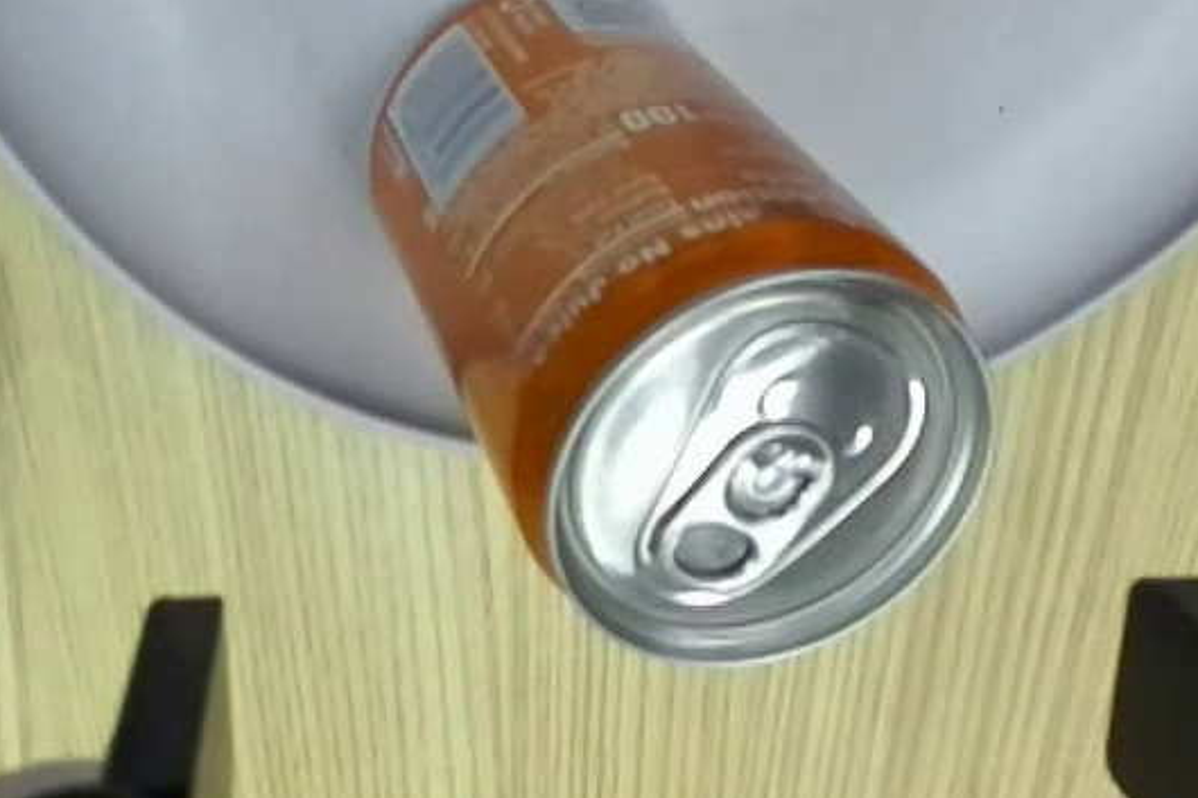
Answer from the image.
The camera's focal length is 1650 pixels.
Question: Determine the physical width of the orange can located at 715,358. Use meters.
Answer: 0.053 meters

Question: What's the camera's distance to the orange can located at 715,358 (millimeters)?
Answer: 180 millimeters

